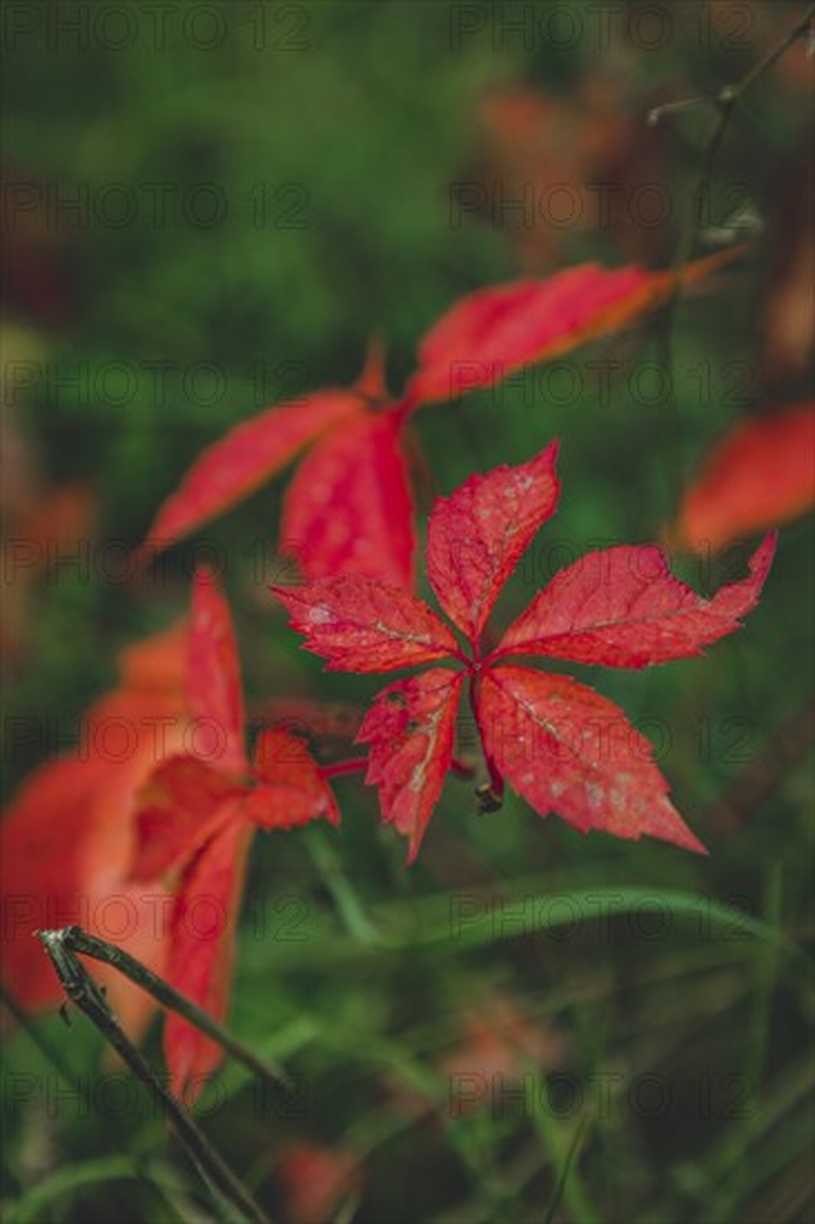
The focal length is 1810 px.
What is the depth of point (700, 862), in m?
0.453
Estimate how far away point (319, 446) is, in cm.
38.3
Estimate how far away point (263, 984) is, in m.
0.463
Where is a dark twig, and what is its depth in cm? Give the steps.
Position in the image: (168, 1000)
Opposite edges: (67, 926), (290, 1084)
Apparent size = √((290 − 67)² + (1084 − 926)²) = 273 px
Physical size ≈ 4.6 cm
Distance = focal length × physical size / apparent size = 1810 × 4.6 / 273 = 30.5 cm
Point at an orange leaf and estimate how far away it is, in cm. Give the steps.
Position in the image: (203, 953)
Opposite edges: (183, 1100), (228, 820)
Apparent size = √((228 − 183)² + (1100 − 820)²) = 284 px
Physical size ≈ 5.1 cm
Distance = focal length × physical size / apparent size = 1810 × 5.1 / 284 = 32.5 cm
